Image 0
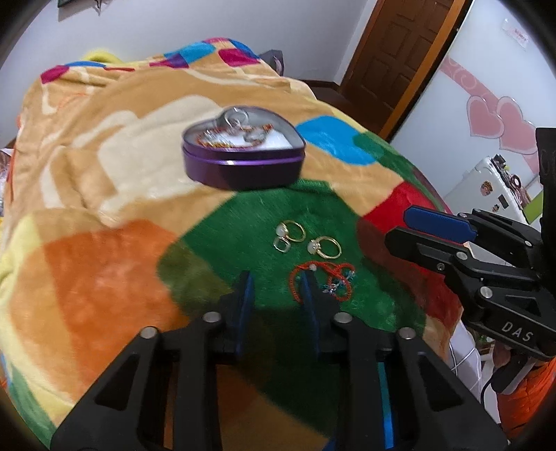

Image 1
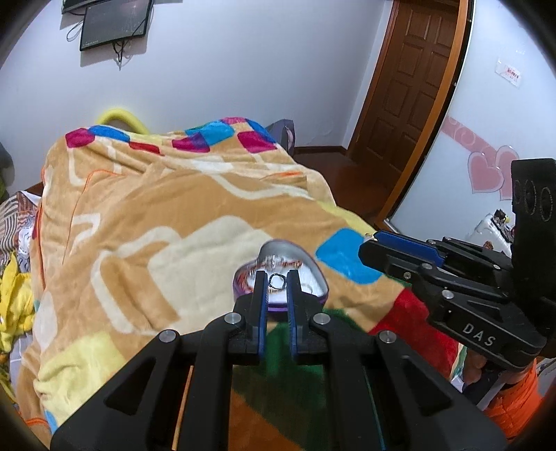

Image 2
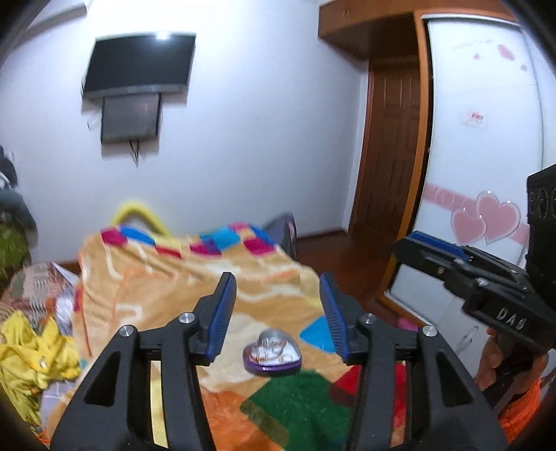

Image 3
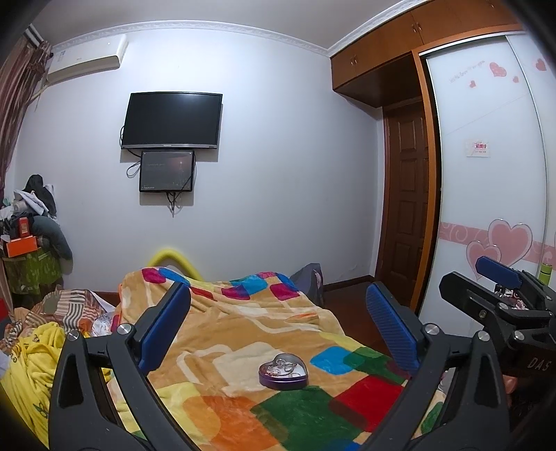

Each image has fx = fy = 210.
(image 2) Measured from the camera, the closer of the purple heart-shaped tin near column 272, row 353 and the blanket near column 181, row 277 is the purple heart-shaped tin.
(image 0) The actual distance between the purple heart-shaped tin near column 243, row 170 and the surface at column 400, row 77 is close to 185.5 centimetres.
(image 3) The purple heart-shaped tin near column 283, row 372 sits 36.7 centimetres from the camera.
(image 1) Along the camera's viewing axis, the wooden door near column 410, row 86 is 125.0 centimetres out.
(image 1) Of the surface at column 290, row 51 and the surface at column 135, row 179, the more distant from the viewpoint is the surface at column 290, row 51.
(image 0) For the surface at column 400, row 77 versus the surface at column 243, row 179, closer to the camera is the surface at column 243, row 179.
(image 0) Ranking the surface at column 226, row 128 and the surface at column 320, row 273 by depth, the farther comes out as the surface at column 226, row 128.
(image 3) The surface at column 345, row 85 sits 164.0 centimetres from the camera.
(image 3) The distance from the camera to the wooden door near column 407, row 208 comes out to 181.2 centimetres.
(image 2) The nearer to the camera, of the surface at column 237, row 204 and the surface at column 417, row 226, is the surface at column 417, row 226.
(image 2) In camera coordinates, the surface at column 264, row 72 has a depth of 131.1 centimetres.
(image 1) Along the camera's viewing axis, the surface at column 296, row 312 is 8.3 centimetres out.
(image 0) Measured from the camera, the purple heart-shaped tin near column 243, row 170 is 15.0 centimetres away.
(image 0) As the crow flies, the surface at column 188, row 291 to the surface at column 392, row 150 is 33.1 centimetres.
